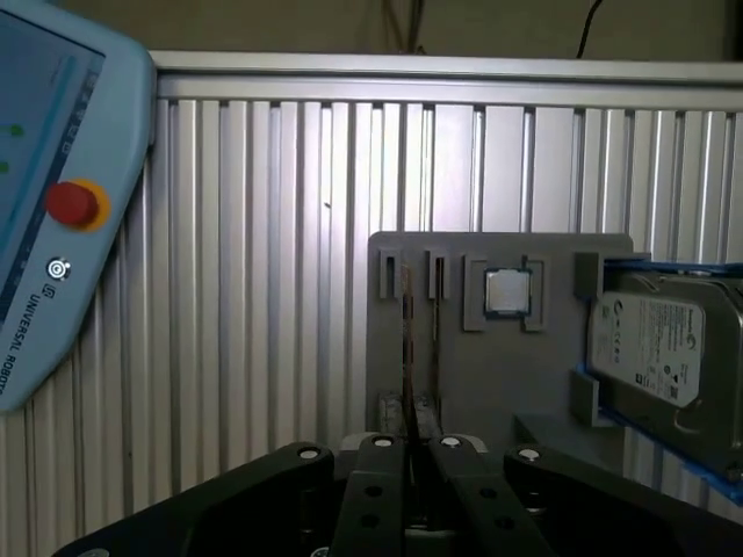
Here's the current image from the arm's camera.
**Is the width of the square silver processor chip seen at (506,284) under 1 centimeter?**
nope

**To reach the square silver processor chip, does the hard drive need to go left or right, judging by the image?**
left

